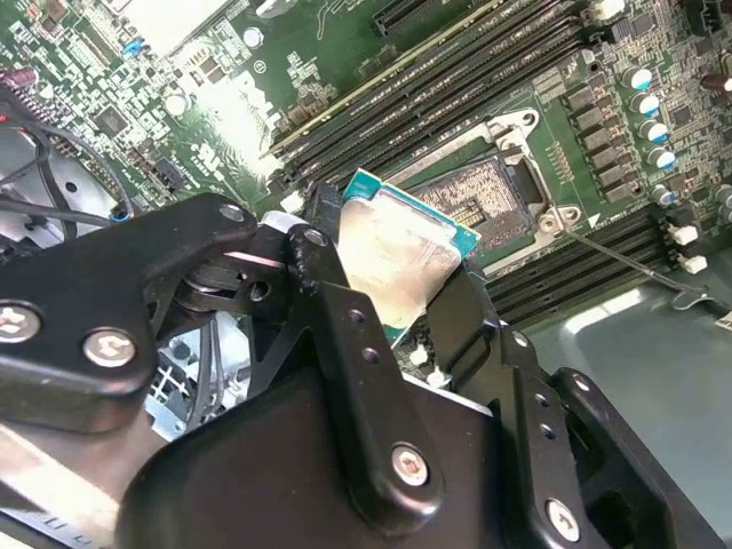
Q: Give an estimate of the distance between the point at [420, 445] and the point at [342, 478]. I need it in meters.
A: 0.012 meters.
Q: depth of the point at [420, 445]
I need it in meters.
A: 0.066 meters.
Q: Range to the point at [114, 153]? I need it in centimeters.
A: 21.6 centimeters.
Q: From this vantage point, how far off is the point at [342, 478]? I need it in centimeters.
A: 6.3 centimeters.
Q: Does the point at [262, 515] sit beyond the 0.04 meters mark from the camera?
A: Yes.
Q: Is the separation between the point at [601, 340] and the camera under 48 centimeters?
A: Yes.
